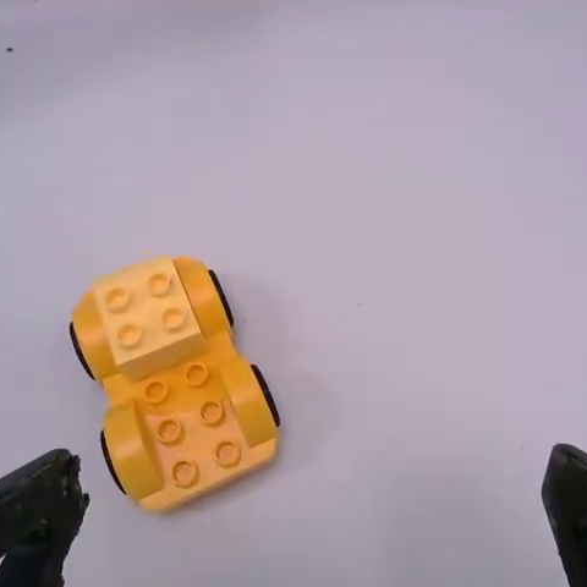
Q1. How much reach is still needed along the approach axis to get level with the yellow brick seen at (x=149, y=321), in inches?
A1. I'd say 3.3in.

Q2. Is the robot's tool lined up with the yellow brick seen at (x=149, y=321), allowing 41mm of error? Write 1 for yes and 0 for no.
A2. 0

